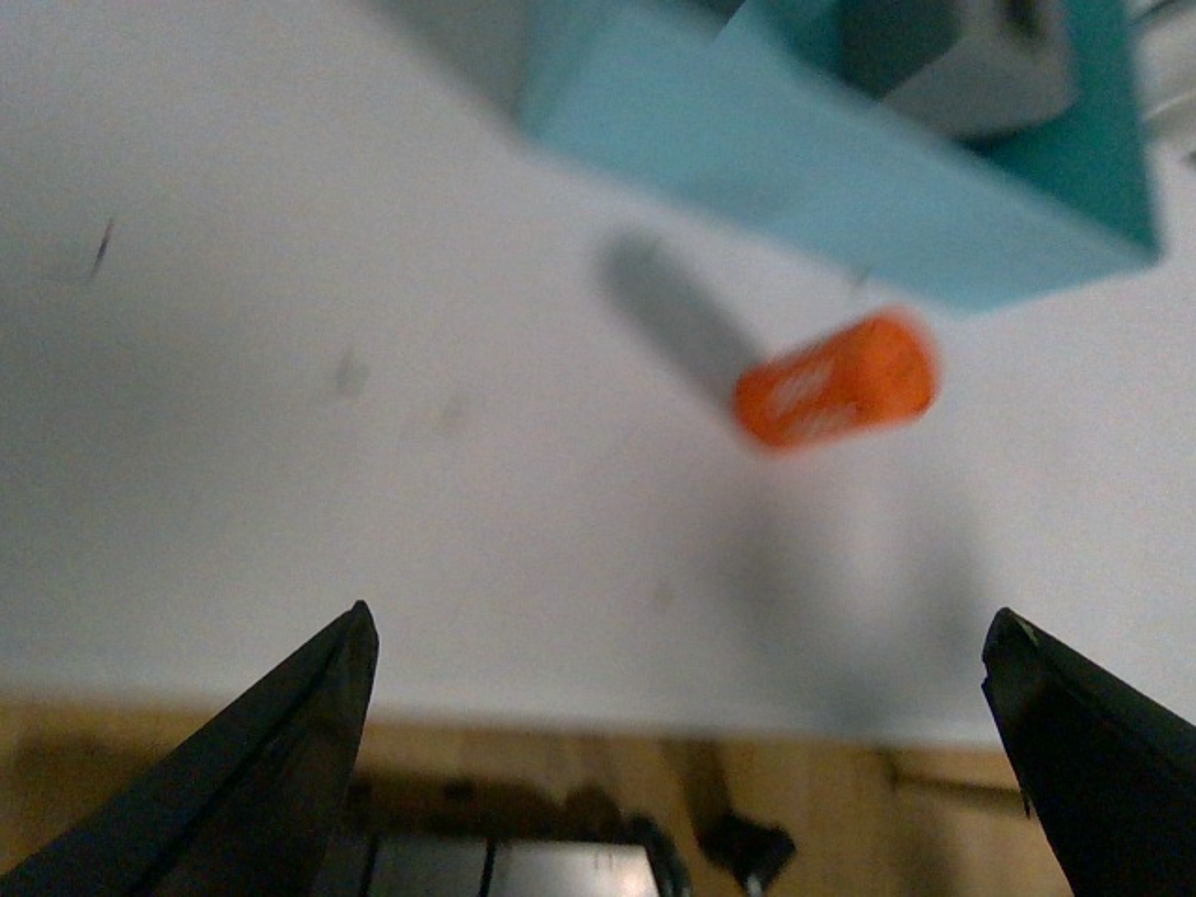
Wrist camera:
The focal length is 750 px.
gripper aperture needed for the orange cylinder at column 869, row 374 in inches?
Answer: Looks like 1.5 inches.
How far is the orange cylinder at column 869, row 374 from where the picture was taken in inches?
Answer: Around 11.2 inches.
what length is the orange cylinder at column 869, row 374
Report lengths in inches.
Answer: About 3.4 inches.
